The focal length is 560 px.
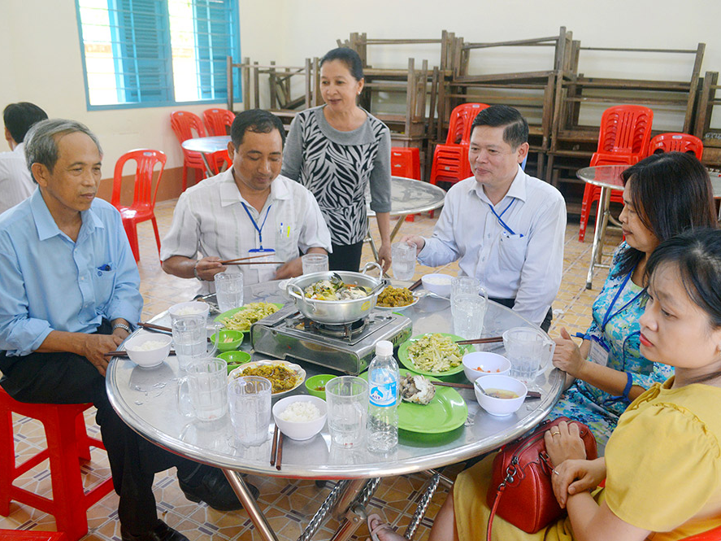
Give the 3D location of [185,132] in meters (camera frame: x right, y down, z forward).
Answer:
(-2.28, -1.81, 7.39)

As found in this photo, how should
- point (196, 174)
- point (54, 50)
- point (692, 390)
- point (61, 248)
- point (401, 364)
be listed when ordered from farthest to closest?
point (196, 174), point (54, 50), point (61, 248), point (401, 364), point (692, 390)

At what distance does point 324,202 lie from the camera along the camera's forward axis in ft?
9.82

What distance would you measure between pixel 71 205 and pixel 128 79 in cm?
562

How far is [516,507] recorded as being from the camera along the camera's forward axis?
1.36 m

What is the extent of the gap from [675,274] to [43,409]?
78.0 inches

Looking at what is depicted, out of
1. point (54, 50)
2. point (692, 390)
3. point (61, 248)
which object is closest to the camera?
point (692, 390)

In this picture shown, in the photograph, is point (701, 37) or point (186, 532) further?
point (701, 37)

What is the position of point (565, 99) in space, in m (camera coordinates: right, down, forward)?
(2.36, -1.96, 6.43)

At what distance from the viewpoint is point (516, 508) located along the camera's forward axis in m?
1.37

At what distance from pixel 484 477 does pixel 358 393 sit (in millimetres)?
500

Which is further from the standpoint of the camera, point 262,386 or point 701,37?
point 701,37

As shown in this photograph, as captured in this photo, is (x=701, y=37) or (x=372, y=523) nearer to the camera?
(x=372, y=523)

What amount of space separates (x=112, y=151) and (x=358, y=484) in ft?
20.3

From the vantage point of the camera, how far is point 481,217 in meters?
2.54

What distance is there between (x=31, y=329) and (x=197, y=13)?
22.6 feet

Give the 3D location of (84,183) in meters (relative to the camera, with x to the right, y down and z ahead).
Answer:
(-0.95, -0.30, 1.95)

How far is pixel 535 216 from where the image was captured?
95.9 inches

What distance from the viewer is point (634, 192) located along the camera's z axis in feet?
5.76

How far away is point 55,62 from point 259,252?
197 inches

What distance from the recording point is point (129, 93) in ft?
22.6

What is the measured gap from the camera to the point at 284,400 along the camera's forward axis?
1392 mm

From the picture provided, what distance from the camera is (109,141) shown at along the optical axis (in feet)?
21.7
